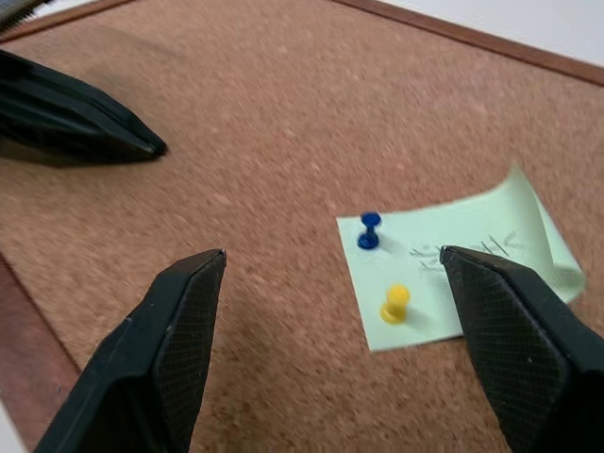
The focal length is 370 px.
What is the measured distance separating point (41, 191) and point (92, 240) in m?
0.041

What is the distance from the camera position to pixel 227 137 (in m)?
0.171

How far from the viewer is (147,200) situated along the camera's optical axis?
0.481 feet

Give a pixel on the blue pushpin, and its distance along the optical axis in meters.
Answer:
(368, 231), 0.126 meters

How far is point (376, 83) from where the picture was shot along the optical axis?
199 mm

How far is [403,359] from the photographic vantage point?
104 mm

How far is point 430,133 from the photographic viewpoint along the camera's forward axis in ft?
0.559

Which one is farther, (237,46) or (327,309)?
(237,46)

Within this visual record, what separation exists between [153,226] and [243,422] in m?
0.077

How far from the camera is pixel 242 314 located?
114mm

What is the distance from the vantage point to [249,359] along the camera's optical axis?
10.5cm

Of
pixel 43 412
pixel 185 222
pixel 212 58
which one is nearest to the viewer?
pixel 43 412

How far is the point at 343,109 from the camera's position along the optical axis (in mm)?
183

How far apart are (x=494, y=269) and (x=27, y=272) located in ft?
0.472

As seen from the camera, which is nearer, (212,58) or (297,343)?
(297,343)

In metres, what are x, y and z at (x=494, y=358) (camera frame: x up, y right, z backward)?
(-0.028, 0.043, -0.079)

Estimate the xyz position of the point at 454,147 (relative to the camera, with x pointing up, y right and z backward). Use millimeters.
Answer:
(35, 70, -164)

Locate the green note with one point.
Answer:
(434,293)
